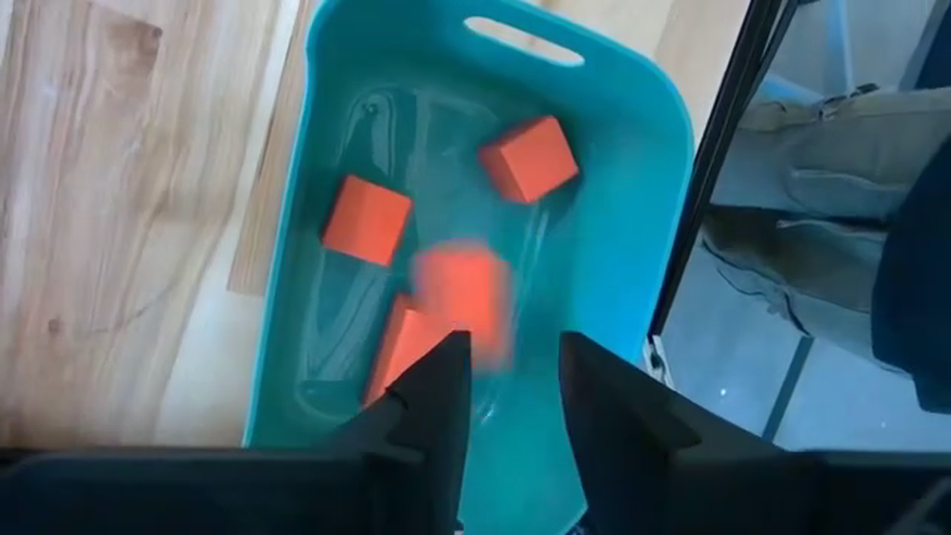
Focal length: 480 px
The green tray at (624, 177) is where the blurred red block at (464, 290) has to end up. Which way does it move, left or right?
right
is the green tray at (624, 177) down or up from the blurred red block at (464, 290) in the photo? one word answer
up
